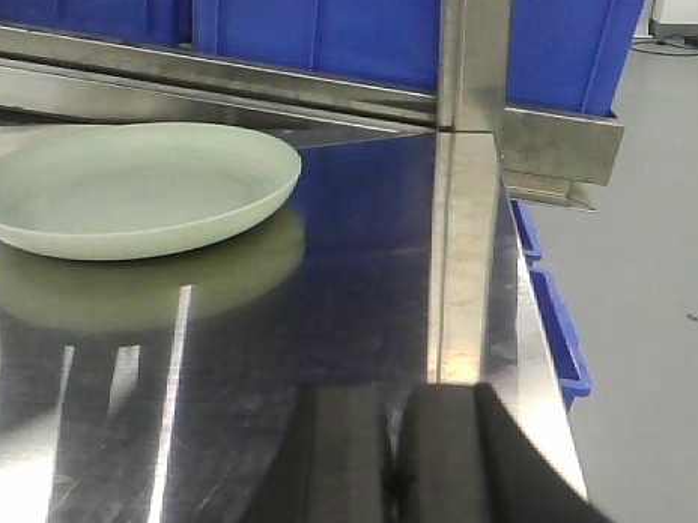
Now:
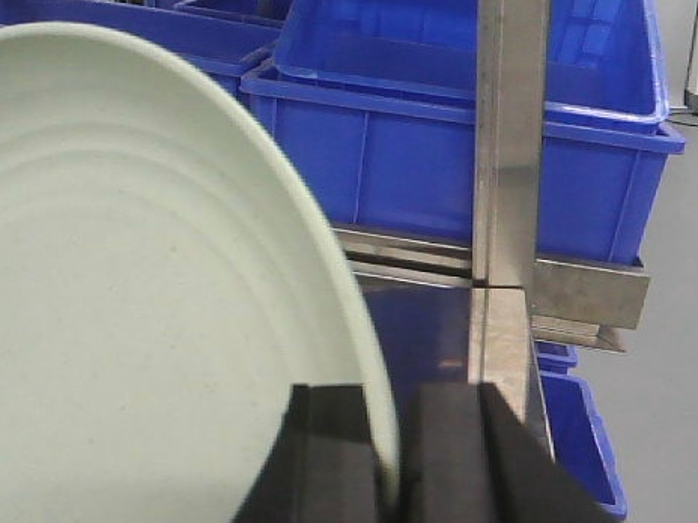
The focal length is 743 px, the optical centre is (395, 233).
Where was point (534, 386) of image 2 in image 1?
[504, 208]
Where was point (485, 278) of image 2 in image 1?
[451, 124]
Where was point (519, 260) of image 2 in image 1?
[489, 101]
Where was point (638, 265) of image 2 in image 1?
[612, 116]
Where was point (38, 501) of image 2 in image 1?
out of view
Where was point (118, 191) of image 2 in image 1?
out of view
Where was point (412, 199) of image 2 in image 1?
[373, 41]
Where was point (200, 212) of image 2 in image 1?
out of view
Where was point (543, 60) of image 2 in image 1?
out of view
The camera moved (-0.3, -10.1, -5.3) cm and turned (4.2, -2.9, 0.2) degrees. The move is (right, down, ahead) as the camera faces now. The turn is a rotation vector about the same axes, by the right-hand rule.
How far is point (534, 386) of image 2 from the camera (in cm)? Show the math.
In image 1: (504, 208)
Lens distortion: small
With the camera's turn undone = (504, 208) rotated by (-4.2, 2.9, -0.2) degrees = (543, 262)
Parallax in y = 262 - 386 = -124 px
Pixels from centre = 262 - 233 = 29 px
Depth = (focal length × move down - pixels from centre × move ahead) / parallax = (743 × (-10.1) - 29 × (-5.3)) / (-124) = (-7504.3 - (-153.7)) / (-124) = -7350.6 / (-124) = 59.3 cm
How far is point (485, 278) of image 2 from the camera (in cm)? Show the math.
In image 1: (451, 124)
Lens distortion: small
With the camera's turn undone = (451, 124) rotated by (-4.2, 2.9, -0.2) degrees = (488, 178)
Parallax in y = 178 - 278 = -100 px
Pixels from centre = 178 - 233 = -55 px
Depth = (focal length × move down - pixels from centre × move ahead) / parallax = (743 × (-10.1) - (-55) × (-5.3)) / (-100) = (-7504.3 - 291.5) / (-100) = -7795.8 / (-100) = 78.0 cm
